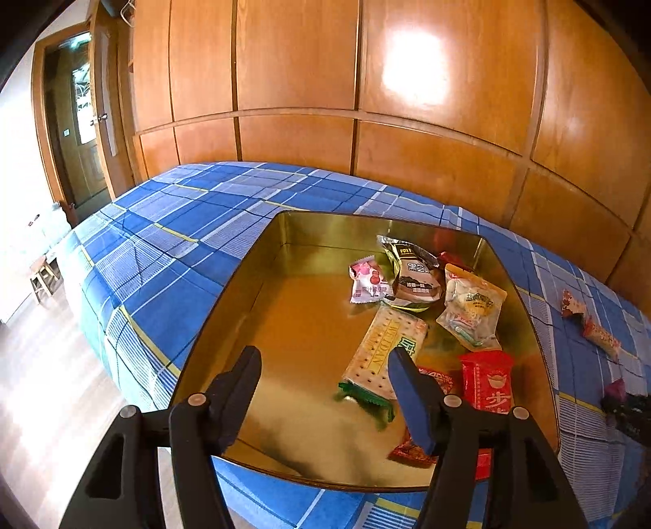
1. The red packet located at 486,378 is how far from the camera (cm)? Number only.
16.7
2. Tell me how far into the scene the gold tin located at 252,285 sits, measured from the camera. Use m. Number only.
0.258
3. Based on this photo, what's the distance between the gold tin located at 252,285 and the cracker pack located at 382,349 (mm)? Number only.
147
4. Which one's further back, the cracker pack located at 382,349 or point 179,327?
point 179,327
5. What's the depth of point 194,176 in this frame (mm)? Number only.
599
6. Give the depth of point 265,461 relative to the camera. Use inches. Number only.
5.9
